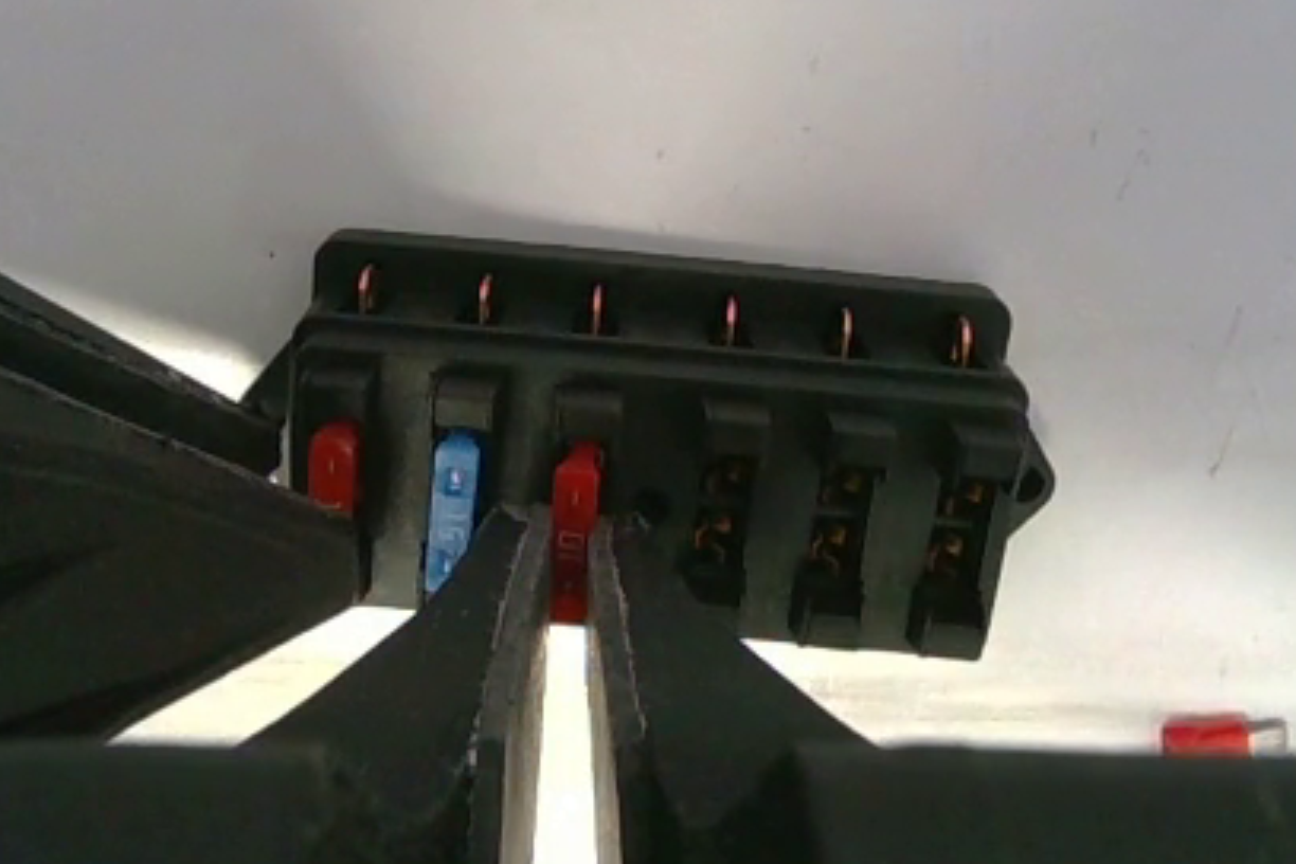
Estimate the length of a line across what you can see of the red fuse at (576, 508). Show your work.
Actual size ~ 2.1 cm
Edges: (574, 621), (578, 443)
Size in the image = sqrt((578 - 574)**2 + (621 - 443)**2) = 178 px
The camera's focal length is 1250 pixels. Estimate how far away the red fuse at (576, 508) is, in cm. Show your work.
Distance from the camera = focal length * actual size / size in the image = 1250 * 2.1 / 178 = 14.7 cm
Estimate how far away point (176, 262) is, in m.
0.173
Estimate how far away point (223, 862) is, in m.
0.034
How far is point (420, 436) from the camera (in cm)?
15.1
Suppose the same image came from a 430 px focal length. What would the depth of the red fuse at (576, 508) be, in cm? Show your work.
Distance from the camera = focal length * actual size / size in the image = 430 * 2.1 / 178 = 5.1 cm
